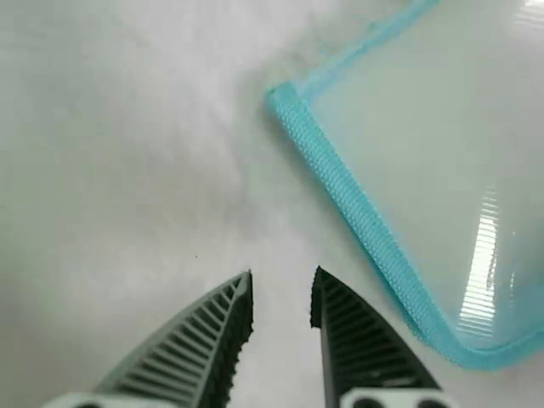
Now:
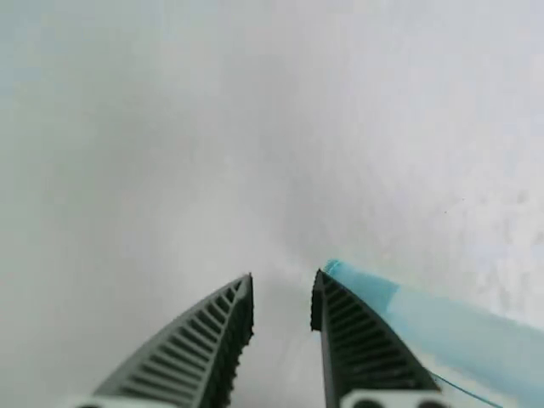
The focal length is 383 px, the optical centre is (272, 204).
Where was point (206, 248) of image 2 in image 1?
[51, 212]
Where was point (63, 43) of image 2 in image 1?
out of view
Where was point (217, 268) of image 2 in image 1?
[79, 240]
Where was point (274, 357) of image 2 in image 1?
hidden
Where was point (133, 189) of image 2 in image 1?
out of view
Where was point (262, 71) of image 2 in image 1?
out of view
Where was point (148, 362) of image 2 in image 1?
on the gripper
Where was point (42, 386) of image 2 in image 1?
out of view
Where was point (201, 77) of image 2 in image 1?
out of view
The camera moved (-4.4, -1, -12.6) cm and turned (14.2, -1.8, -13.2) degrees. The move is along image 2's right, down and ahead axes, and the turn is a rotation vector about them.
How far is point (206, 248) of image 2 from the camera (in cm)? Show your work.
Match in image 1: (51, 212)
Lens distortion: small
Without the rotation = (51, 212) rotated by (-14.2, 1.8, 13.2) degrees = (56, 257)
Parallax in x = 56 - 206 = -150 px
Pixels from centre = 56 - 272 = -216 px
Depth = (focal length * move right - pixels from centre * move ahead) / parallax = (383 * (-4.4) - (-216) * (-12.6)) / (-150) = (-1685.2 - 2721.6) / (-150) = -4406.8 / (-150) = 29.4 cm
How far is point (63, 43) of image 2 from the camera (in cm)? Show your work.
Match in image 1: out of view, so can't triangulate
Estimated depth: about 34.3 cm
